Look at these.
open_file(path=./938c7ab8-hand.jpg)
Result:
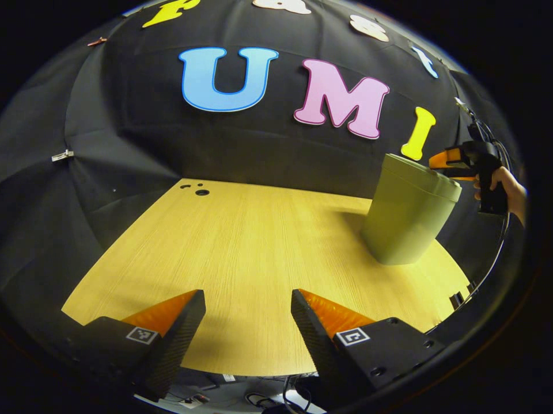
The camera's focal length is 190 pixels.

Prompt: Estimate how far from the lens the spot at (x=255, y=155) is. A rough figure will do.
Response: 67 cm.

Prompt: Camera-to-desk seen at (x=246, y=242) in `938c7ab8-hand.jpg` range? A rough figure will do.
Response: 45 cm.

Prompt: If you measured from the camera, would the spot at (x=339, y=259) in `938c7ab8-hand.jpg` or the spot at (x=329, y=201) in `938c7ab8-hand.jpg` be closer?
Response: The spot at (x=339, y=259) in `938c7ab8-hand.jpg`.

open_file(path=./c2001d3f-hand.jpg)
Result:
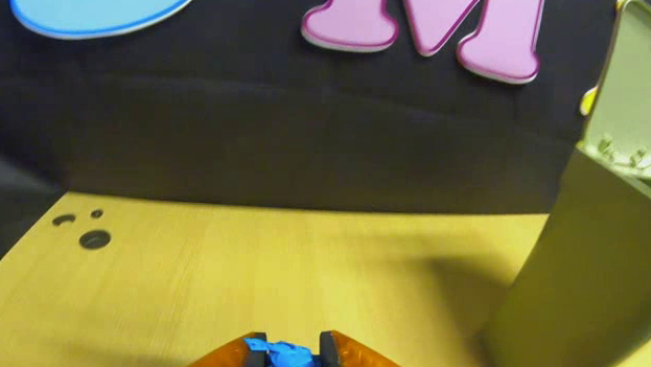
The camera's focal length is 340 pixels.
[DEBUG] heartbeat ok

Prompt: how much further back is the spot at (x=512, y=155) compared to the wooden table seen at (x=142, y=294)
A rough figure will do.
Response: 15 cm.

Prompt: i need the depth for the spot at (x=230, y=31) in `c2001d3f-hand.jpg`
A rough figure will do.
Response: 35 cm.

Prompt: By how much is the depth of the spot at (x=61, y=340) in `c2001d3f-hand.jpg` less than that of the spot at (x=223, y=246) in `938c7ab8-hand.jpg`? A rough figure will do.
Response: 16 cm.

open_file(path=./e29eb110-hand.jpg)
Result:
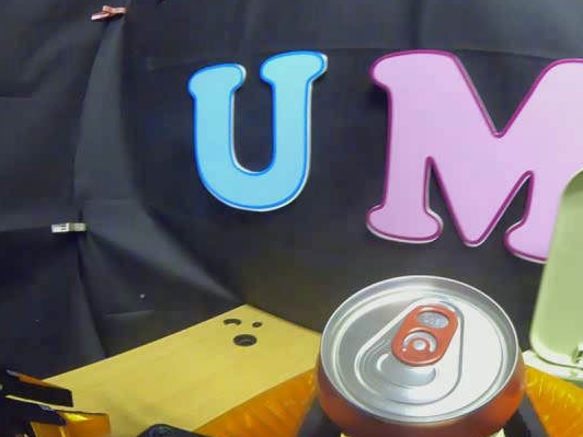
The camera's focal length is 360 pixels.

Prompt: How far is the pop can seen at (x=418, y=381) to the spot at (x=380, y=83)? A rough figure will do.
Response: 46 cm.

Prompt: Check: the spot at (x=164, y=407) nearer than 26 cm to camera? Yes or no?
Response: No.

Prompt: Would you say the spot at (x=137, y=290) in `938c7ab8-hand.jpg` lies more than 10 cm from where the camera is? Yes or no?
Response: Yes.

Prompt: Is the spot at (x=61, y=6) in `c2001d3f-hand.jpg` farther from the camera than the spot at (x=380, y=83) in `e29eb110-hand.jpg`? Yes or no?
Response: No.

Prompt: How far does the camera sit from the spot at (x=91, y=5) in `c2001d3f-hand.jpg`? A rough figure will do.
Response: 28 cm.

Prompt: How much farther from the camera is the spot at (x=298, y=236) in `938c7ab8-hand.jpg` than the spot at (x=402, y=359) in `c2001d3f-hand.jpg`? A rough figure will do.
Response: 18 cm.

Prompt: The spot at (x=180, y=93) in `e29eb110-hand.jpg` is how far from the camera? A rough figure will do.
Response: 72 cm.

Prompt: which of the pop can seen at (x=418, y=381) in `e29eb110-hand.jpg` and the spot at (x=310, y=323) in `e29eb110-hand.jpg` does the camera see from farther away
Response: The spot at (x=310, y=323) in `e29eb110-hand.jpg`.

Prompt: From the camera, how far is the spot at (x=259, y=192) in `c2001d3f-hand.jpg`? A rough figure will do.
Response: 53 cm.

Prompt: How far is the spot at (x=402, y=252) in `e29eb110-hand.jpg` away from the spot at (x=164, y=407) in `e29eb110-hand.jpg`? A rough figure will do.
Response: 53 cm.

